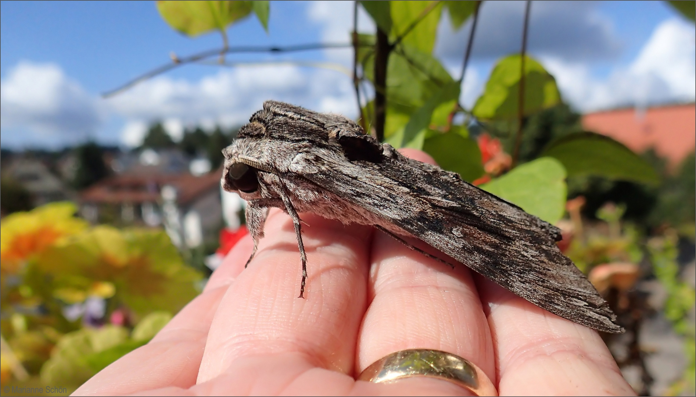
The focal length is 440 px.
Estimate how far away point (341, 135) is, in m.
0.10
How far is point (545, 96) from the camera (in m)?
0.10
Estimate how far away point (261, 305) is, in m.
0.08
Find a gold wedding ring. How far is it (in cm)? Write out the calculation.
Pixel: (430, 370)
Endpoints: (365, 368), (490, 379)
Size in the image = √((490 − 365)² + (379 − 368)²) = 125 px
Physical size ≈ 2.0 cm
Depth = focal length × physical size ÷ size in the image = 440 × 2.0 ÷ 125 = 7.0 cm
